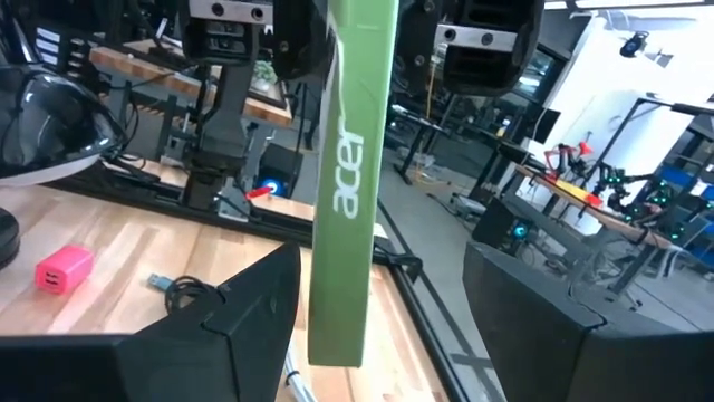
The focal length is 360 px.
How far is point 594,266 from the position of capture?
291.9 centimetres

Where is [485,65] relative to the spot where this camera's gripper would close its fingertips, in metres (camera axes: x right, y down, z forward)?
(0.062, -0.092, 0.091)

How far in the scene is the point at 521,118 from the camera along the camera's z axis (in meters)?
4.016

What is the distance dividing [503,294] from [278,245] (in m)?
0.568

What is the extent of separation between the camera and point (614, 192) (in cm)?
311.6

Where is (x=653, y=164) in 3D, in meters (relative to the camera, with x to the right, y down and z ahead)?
(2.879, -0.318, 3.470)

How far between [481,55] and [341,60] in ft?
0.481

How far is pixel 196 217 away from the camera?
1.914 ft

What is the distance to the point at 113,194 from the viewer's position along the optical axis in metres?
0.544

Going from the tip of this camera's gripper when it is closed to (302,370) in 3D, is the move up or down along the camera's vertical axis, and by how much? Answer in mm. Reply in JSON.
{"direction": "down", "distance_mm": 177}

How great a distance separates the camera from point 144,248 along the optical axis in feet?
1.590

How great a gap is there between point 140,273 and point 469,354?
6.267 ft

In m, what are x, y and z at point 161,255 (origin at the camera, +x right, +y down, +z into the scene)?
(-0.260, 0.077, 0.486)

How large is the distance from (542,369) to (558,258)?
142.89 inches

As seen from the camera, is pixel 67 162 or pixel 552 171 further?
pixel 552 171

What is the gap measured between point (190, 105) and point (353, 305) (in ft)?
5.166

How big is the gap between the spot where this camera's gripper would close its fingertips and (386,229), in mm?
2946

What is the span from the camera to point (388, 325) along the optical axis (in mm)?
543

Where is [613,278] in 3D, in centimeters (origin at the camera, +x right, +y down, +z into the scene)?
(218.0, 68.2, 303.9)

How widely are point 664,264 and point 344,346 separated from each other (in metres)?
4.009

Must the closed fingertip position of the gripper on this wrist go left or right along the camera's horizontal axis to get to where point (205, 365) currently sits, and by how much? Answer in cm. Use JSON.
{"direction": "left", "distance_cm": 3.2}

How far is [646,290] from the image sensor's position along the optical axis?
396.0 centimetres

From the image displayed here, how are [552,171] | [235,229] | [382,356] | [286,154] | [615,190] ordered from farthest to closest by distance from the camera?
[552,171] > [615,190] > [286,154] > [235,229] > [382,356]

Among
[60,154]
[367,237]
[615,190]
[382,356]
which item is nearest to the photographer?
[367,237]

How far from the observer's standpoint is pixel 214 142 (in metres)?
0.541

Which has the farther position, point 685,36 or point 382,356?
point 685,36

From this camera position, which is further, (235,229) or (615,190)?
(615,190)
